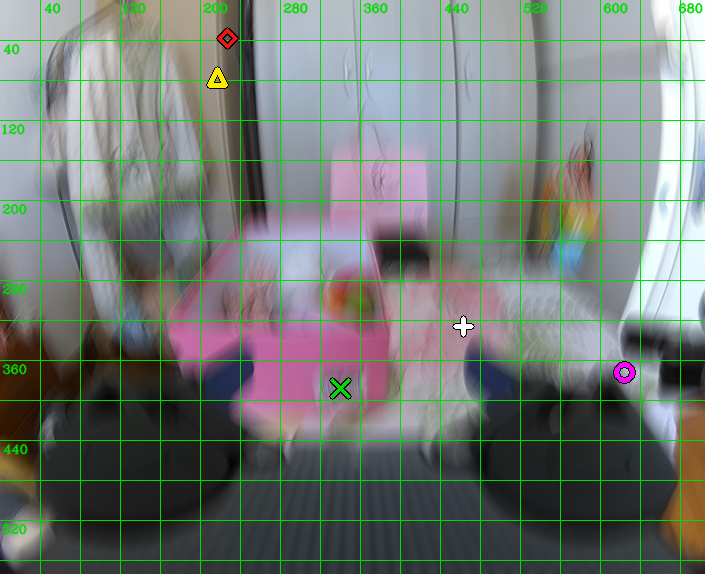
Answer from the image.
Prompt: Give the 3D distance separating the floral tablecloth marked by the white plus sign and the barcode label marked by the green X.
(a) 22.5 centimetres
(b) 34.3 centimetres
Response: a

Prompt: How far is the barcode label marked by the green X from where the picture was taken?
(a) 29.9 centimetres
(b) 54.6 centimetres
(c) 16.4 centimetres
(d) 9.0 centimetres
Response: a

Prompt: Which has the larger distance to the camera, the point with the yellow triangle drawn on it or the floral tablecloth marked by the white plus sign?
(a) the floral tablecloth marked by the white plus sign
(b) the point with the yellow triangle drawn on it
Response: b

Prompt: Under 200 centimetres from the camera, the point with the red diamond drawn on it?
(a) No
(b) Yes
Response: b

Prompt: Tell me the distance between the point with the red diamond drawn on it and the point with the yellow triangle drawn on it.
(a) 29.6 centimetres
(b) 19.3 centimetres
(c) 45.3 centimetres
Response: b

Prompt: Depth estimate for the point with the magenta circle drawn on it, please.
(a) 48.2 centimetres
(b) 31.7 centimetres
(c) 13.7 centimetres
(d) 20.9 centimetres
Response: b

